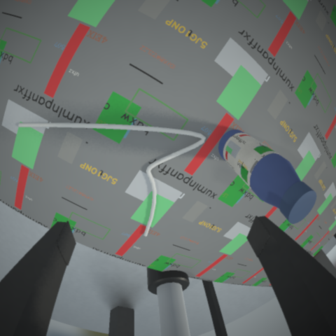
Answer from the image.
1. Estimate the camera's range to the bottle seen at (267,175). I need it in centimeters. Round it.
13 cm.
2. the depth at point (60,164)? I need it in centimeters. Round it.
20 cm.
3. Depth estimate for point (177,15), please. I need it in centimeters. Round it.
14 cm.
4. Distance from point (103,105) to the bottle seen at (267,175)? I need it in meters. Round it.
0.17 m.
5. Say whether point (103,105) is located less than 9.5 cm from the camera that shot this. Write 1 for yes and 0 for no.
0
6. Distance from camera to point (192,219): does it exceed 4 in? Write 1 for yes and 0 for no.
1
